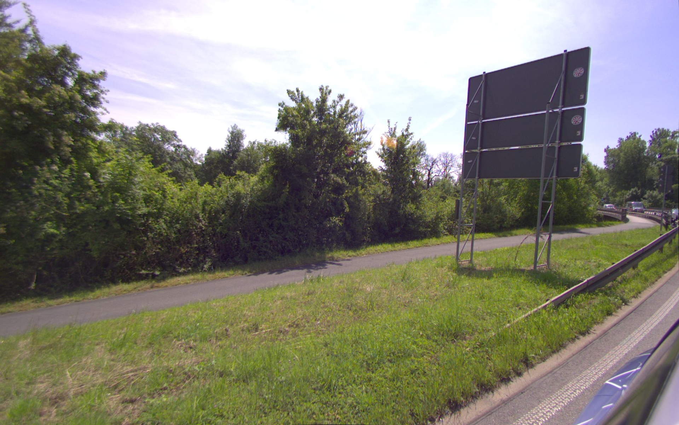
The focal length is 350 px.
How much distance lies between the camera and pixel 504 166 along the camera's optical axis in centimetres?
935

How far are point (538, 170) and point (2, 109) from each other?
542 inches

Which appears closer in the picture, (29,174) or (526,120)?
(526,120)

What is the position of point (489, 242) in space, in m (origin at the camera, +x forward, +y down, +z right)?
(15.79, 1.48, 6.94)

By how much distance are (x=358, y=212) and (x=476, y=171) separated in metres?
5.69

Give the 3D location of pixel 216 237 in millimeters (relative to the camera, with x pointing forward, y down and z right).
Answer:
(11573, 927, -3915)

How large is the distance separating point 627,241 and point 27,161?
21.3 m

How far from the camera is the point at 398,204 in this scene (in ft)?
55.8

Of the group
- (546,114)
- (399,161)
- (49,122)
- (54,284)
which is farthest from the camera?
(399,161)

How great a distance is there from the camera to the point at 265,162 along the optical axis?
501 inches

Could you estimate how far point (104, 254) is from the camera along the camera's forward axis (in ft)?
32.6

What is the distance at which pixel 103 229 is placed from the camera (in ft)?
33.8

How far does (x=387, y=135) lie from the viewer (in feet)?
60.9

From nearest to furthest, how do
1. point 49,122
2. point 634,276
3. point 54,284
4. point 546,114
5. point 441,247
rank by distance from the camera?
point 634,276 < point 546,114 < point 54,284 < point 49,122 < point 441,247

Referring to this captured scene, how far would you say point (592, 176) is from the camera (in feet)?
89.2

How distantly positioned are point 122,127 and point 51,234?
13.3ft

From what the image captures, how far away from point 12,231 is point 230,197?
18.4ft

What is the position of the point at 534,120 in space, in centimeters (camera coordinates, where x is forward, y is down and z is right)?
(878, -210, 500)

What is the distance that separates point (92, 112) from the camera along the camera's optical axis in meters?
11.8

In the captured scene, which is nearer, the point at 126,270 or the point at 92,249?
the point at 92,249

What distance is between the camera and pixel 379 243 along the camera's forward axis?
15453 mm

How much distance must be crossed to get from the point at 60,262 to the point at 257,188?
244 inches

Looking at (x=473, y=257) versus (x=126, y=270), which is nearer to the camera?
(x=473, y=257)
